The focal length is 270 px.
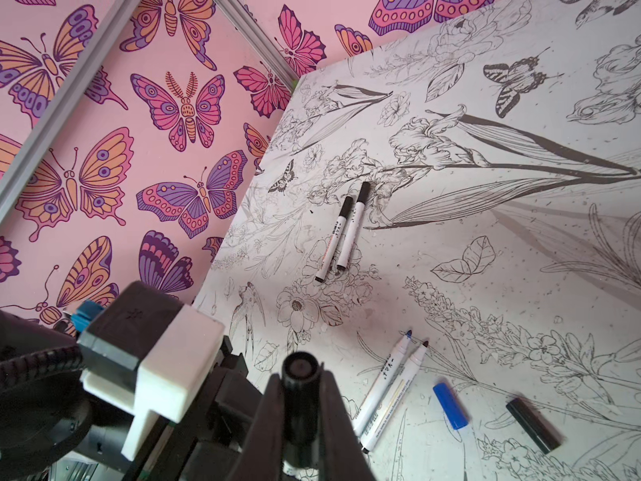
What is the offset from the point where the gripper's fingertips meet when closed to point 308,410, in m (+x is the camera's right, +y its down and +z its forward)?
(0.005, 0.001, -0.010)

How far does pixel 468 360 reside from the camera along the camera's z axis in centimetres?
27.7

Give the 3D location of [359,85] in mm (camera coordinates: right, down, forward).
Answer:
(78, -297, 555)

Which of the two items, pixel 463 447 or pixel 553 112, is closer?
pixel 463 447

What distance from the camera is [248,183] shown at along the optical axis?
0.77m

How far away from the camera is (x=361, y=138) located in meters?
0.49

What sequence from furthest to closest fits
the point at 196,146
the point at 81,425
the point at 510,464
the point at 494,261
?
1. the point at 196,146
2. the point at 494,261
3. the point at 510,464
4. the point at 81,425

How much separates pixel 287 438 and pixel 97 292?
0.68 m

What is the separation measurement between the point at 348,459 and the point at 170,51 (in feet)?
2.50

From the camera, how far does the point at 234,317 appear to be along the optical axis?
0.52m

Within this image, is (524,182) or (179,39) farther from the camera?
(179,39)

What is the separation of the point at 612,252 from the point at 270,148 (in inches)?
24.64

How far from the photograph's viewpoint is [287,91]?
79.4 cm

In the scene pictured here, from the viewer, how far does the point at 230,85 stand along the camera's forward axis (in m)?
0.68

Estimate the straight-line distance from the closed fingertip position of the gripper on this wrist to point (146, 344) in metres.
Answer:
0.06

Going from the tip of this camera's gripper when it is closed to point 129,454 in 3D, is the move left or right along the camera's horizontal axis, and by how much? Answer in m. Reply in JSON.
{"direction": "left", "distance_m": 0.088}

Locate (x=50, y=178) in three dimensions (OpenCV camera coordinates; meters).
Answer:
(-0.522, -0.113, 0.478)

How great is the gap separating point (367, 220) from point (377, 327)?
14.7 cm

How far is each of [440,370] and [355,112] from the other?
0.44 metres

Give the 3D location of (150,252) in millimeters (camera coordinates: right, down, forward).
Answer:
(-412, 27, 622)

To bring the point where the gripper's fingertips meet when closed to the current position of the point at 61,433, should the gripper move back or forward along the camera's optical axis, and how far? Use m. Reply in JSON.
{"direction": "forward", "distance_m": 0.051}

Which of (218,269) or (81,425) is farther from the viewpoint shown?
(218,269)

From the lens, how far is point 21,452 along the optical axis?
0.13 metres

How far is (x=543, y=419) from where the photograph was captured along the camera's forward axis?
234 millimetres

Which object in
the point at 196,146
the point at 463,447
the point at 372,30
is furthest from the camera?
the point at 196,146

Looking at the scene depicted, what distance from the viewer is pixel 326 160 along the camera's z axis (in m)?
0.53

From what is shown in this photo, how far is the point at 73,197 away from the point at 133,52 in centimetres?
30.8
